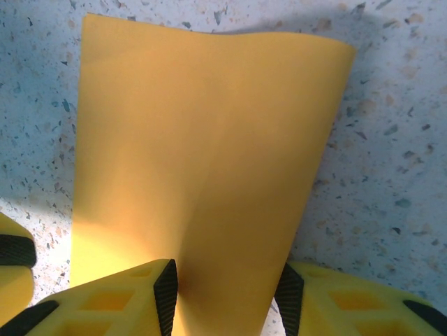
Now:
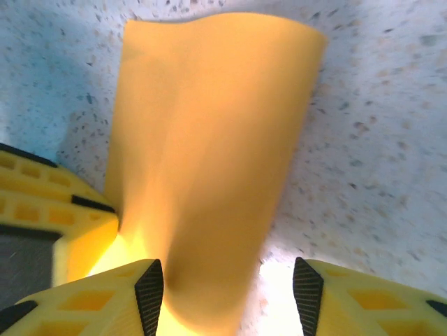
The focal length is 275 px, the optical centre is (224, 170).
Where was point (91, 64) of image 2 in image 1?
[66, 63]
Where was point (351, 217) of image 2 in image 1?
[391, 267]
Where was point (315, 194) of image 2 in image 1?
[346, 237]
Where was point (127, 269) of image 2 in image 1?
on the gripper
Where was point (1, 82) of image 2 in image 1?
out of view
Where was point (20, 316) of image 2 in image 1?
on the gripper
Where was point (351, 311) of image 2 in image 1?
on the gripper
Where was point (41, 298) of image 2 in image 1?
on the gripper
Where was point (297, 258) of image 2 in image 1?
on the gripper
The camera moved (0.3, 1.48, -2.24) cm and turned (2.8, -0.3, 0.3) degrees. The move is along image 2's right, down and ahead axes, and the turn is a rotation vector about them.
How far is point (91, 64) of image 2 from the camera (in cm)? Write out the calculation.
Same point in image 1: (66, 63)
Lens distortion: small
Without the rotation = (66, 63) rotated by (-2.8, 0.3, -0.3) degrees = (70, 79)
Shift in x = 70 - 91 = -21 px
Pixels from centre = 70 - 224 = -154 px
Depth = (focal length · move right - pixels from centre · move ahead) / shift = (275 · 0.3 - (-154) · (-2.24)) / (-21) = (82.5 - 344.96) / (-21) = -262.46 / (-21) = 12.5 cm
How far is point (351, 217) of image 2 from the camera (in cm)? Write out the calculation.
Same point in image 1: (391, 267)
Lens distortion: small
Without the rotation = (391, 267) rotated by (-2.8, 0.3, -0.3) degrees = (397, 282)
Shift in y = 282 - 217 = 65 px
Pixels from centre = 282 - 170 = 112 px
Depth = (focal length · move down - pixels from centre · move ahead) / shift = (275 · 1.48 - 112 · (-2.24)) / 65 = (407 - (-250.88)) / 65 = 657.88 / 65 = 10.1 cm
